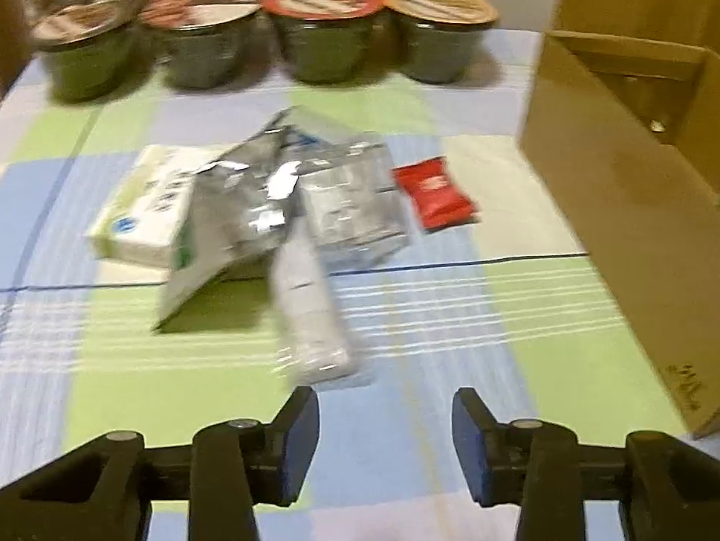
Question: If a spotlight crossed the photo starting at the left edge, would it light the white box at column 143, row 216 after or before lighting the centre?
Answer: Before.

Question: To reach the white tube starting at the red packet at column 437, row 197, which would be the wrong way to move in the image, left or right?
Answer: Right.

Question: Which way would you flick the white tube, right or left from the camera's view, to shrink its gap to the red packet at column 437, row 197?
Answer: Right.

Question: If the white box at column 143, row 216 were knocked straight sideways toward the closer of the photo's left and right edges, which edge would it head for, right or left?
Answer: Left.

